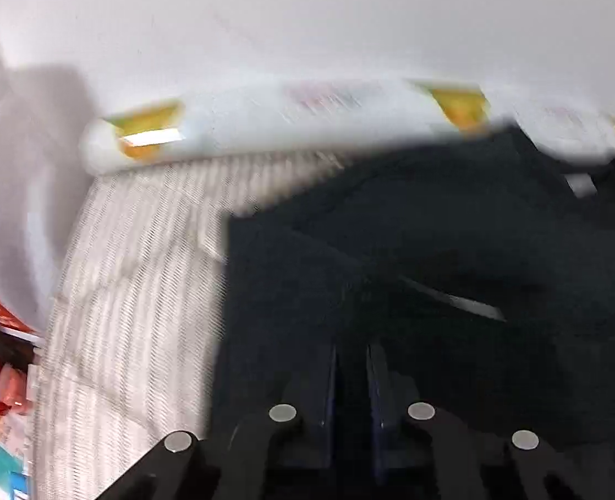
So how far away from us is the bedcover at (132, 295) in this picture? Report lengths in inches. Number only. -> 6.7
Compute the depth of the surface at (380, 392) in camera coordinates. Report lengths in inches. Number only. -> 3.2
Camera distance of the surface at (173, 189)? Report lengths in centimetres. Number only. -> 22.0
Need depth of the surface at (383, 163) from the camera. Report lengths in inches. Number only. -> 7.6
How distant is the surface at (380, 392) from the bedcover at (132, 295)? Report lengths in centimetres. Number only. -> 14.7
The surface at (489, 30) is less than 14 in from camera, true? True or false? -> True.
